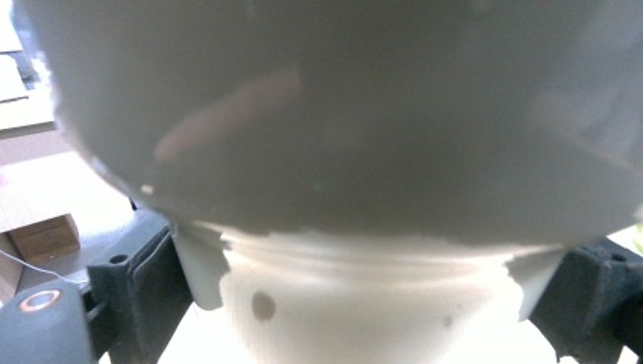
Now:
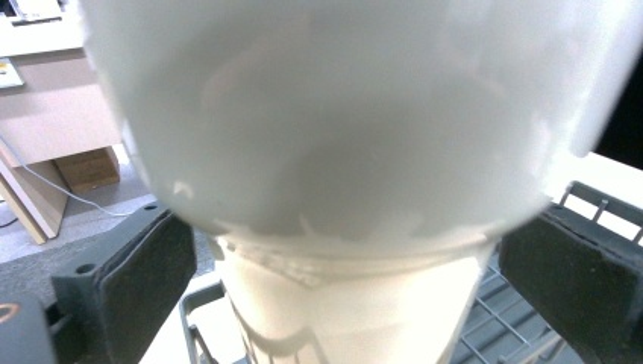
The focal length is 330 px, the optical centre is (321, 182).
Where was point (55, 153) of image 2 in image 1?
[14, 224]
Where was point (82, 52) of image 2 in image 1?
[53, 125]
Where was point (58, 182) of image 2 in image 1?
[13, 254]
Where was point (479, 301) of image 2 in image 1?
hidden
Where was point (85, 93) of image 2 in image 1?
[50, 163]
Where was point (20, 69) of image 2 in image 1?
out of view
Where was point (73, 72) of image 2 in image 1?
[39, 144]
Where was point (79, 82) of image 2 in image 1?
[45, 153]
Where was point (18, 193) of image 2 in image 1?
out of view
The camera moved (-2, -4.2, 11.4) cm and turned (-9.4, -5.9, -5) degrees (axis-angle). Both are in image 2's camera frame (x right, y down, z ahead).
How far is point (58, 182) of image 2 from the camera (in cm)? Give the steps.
Match in image 1: (13, 254)
Lens distortion: small
Without the rotation = (13, 254) rotated by (9.4, 5.9, 5) degrees = (73, 172)
Shift in x = 73 - 58 = 15 px
Pixels from centre = 73 - 321 = -248 px
Depth = (focal length * move right - pixels from centre * move ahead) / shift = (330 * (-2) - (-248) * 11.4) / 15 = (-660 - (-2827.2)) / 15 = 2167.2 / 15 = 144.5 cm
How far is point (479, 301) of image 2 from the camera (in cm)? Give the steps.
Match in image 1: hidden, so can't triangulate
Depth by eye ~ 22.0 cm
